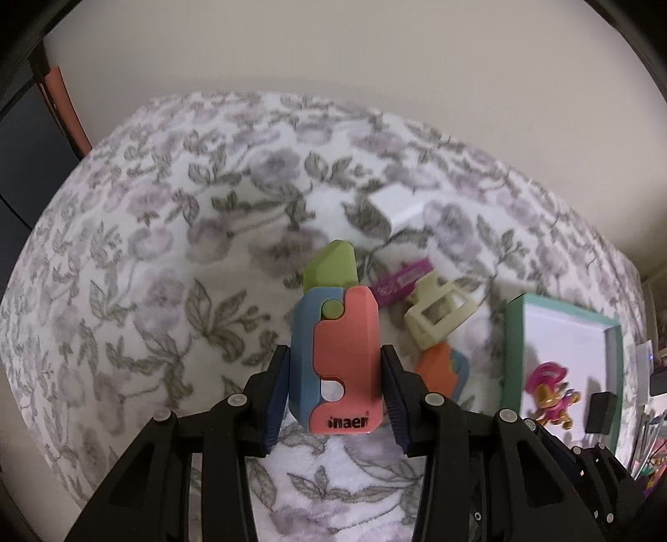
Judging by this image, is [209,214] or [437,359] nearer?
[437,359]

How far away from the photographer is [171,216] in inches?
9.29

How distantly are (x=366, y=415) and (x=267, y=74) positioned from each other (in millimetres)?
512

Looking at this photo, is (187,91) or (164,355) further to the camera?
(187,91)

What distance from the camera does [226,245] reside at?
0.732 feet

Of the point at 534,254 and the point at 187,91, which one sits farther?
the point at 187,91

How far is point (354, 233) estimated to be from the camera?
0.233 m

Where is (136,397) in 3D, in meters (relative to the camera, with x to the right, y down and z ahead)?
(-0.172, 0.098, 0.160)

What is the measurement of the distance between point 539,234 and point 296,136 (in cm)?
34.6

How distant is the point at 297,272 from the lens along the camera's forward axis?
0.705ft

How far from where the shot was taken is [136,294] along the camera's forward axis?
198mm

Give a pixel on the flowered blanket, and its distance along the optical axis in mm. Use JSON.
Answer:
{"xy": [138, 292], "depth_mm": 199}

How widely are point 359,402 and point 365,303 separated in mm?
45

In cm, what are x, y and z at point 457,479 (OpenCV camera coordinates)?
(3.0, 4.6, 4.2)

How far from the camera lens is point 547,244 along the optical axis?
245 millimetres

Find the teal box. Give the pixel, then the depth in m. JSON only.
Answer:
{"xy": [511, 355], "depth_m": 0.179}

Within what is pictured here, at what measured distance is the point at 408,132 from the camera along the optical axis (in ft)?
1.008

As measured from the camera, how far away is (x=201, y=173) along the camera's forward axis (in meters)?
0.264

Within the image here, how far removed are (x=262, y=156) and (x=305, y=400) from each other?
279 mm
